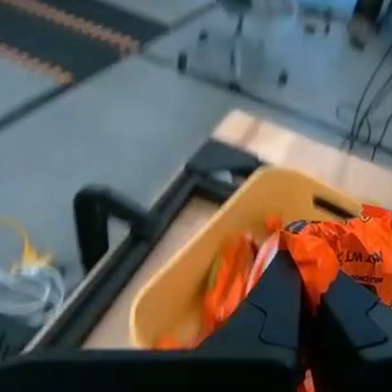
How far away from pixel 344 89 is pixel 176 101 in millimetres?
1113

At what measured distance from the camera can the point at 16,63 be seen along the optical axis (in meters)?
2.184

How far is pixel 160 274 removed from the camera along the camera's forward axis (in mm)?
230

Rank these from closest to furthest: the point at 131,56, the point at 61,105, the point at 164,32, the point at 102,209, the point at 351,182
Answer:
1. the point at 102,209
2. the point at 351,182
3. the point at 61,105
4. the point at 131,56
5. the point at 164,32

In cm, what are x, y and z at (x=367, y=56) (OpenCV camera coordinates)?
(131.0, -108.0, 284.3)

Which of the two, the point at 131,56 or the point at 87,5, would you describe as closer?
the point at 131,56

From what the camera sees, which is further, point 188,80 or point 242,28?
point 242,28

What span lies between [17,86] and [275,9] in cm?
179.3

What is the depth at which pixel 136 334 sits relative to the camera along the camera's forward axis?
0.204 m

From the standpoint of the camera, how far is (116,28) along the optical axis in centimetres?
261.5

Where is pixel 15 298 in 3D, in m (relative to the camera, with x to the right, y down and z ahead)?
(-0.515, 0.297, 1.251)

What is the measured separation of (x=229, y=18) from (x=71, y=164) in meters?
1.893

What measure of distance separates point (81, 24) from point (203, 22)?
2.680 ft

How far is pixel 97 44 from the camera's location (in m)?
2.424

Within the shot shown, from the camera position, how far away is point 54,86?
2.069 meters

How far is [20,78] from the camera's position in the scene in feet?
6.852

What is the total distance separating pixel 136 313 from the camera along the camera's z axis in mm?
211

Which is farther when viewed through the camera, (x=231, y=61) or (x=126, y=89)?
(x=231, y=61)

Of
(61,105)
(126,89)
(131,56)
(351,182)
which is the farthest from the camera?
(131,56)

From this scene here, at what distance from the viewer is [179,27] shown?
2738 mm

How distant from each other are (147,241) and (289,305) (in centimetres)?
26.4

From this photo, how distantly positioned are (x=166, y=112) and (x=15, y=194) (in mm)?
803

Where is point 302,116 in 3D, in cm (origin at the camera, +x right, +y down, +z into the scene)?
(59.6, -44.7, 213.0)
